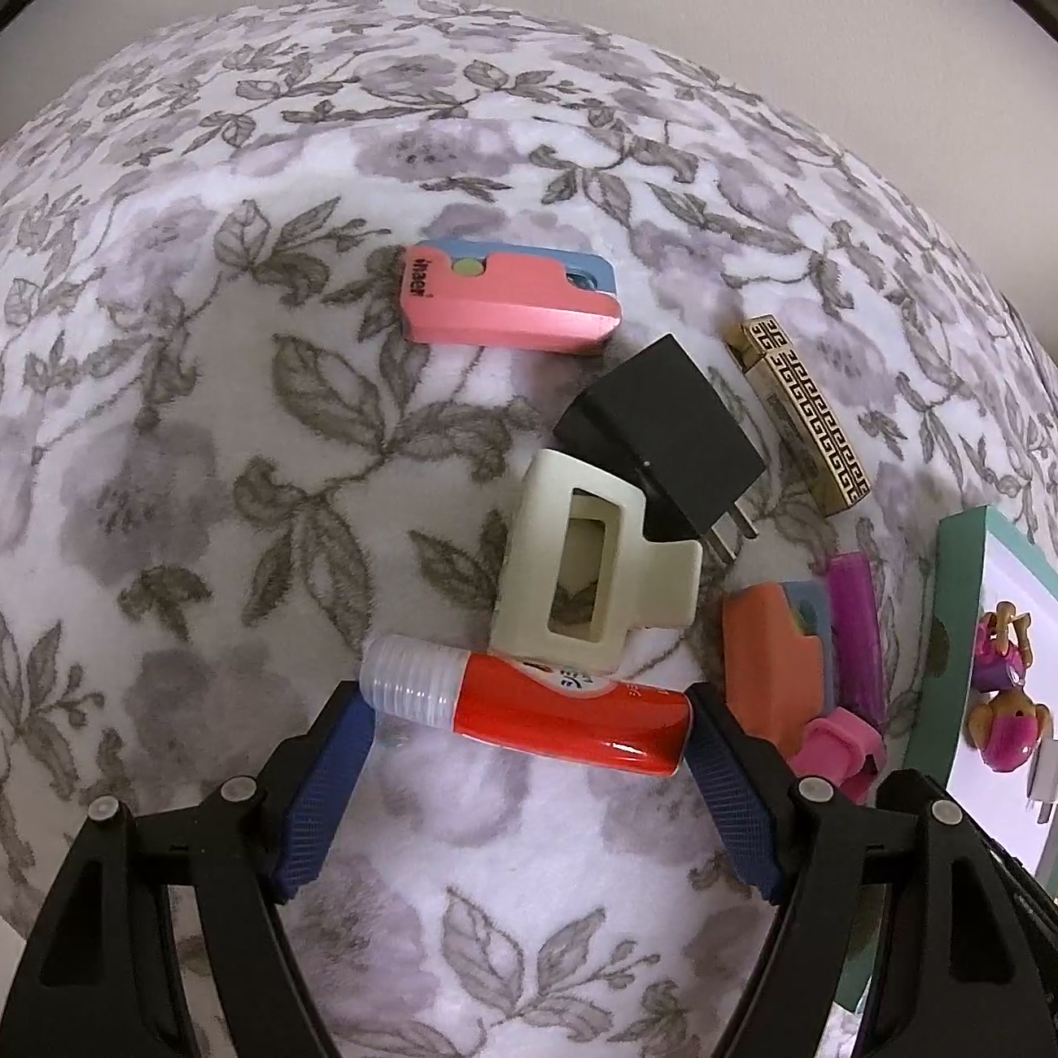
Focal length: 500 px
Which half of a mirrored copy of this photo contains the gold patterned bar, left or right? left
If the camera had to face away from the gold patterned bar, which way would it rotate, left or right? left
